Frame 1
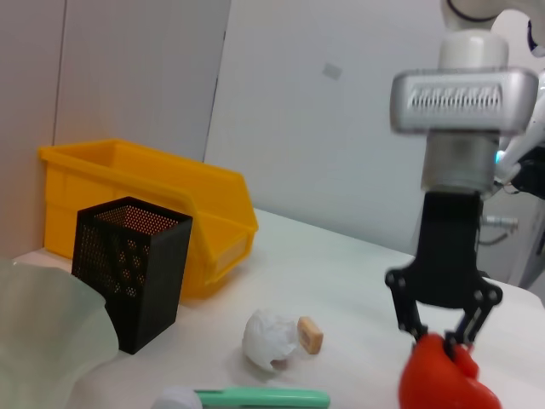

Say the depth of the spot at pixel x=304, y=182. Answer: 93.6 centimetres.
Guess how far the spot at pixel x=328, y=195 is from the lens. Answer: 93.0 centimetres.
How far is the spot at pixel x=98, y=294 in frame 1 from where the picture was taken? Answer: 41.7 centimetres.
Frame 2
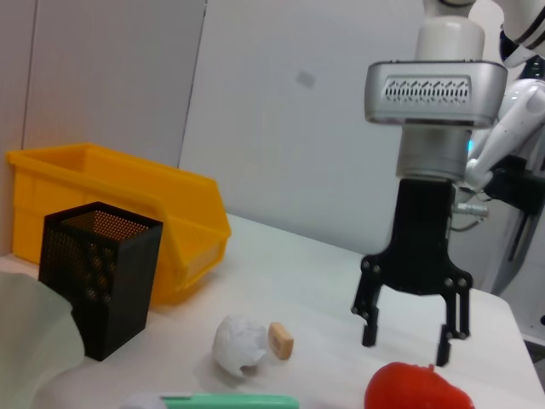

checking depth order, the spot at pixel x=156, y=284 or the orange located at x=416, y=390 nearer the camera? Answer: The orange located at x=416, y=390.
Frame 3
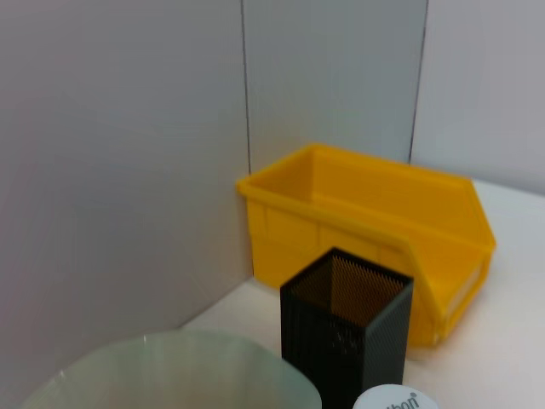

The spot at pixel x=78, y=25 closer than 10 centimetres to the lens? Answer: No.
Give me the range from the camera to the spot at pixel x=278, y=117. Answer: 53.8 centimetres.
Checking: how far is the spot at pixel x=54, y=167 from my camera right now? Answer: 35.1 centimetres.
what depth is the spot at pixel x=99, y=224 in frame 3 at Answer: 39.3 centimetres.
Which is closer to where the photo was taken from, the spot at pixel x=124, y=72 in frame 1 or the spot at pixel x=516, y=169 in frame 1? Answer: The spot at pixel x=124, y=72 in frame 1.
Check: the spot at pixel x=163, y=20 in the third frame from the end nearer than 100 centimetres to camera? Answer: Yes.
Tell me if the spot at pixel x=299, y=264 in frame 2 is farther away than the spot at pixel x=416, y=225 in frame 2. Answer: Yes.
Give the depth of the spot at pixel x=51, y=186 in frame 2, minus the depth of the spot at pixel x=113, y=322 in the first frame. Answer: 10.3 centimetres.
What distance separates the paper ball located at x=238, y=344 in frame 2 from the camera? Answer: 44.7 centimetres.
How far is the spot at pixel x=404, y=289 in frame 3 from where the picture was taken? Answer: 36.7 centimetres.
